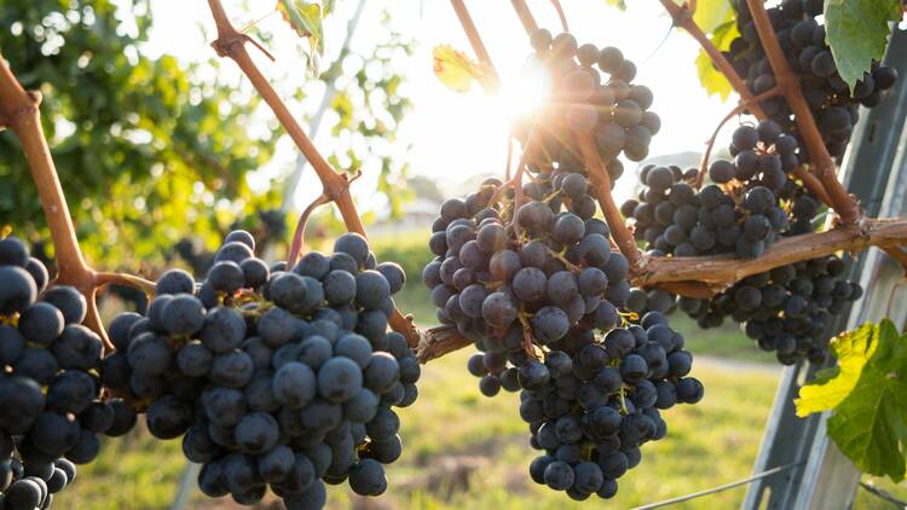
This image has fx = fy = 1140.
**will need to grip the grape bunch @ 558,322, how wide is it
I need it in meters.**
0.096 meters.

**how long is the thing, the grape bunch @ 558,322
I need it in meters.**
0.145 meters.

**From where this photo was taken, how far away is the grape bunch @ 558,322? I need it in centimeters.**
49.1 centimeters.

